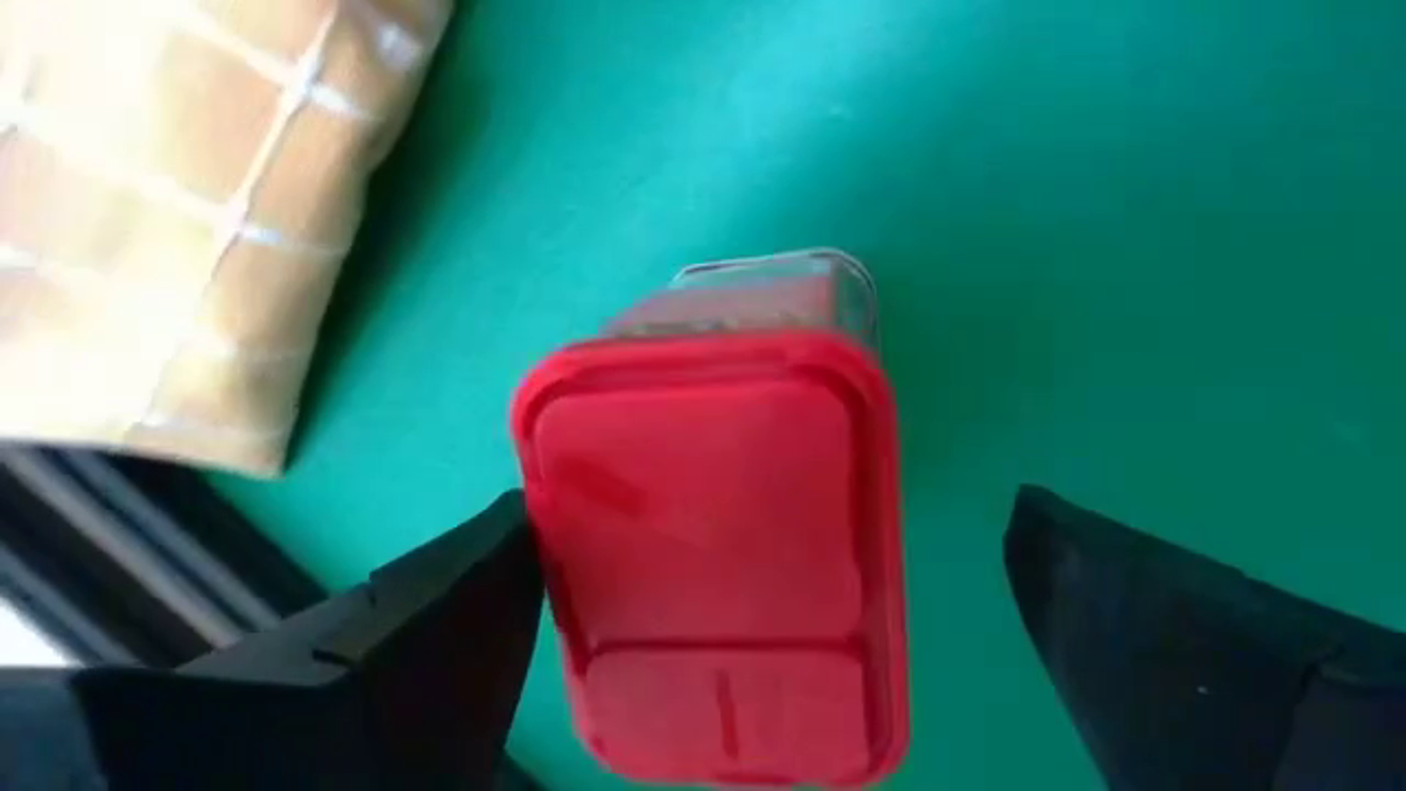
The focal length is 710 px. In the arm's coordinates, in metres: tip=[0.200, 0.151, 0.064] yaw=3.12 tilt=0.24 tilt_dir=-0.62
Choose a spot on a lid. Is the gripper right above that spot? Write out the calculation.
Lid: pixel (710, 440)
Going straight down, the gripper lands at: (775, 529)
Error right in the image ≈ -0.004 m
Error up in the image ≈ 0.021 m
Image right, in the arm's axes = (cos(yaw), sin(yaw)) = (cos(3.12), sin(3.12)) = (-1.000, 0.022)
Image up, in the arm's axes = (-sin(yaw), cos(yaw)) = (-0.022, -1.000)
Move = error right × image right + error up × image up = -0.004 × (-1.000, 0.022) + 0.021 × (-0.022, -1.000) = (0.004, -0.021) m
Goal = tip + move = (0.200, 0.151) + (0.004, -0.021) = (0.204, 0.130) m
Length of the move = √(0.004² + (-0.021)²) = 0.021 m
Lined up (within 0.02 m)? 0.021 ≥ 0.02, so no
